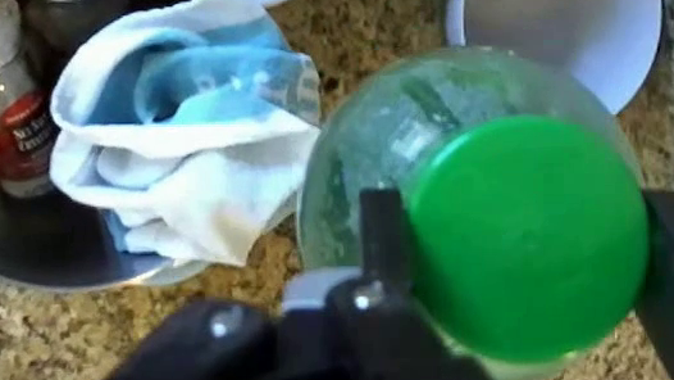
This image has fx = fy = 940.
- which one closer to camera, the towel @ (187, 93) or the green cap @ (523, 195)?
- the green cap
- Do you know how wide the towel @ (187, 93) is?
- 13.7 cm
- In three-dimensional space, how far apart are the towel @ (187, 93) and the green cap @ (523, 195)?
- 36.6 cm
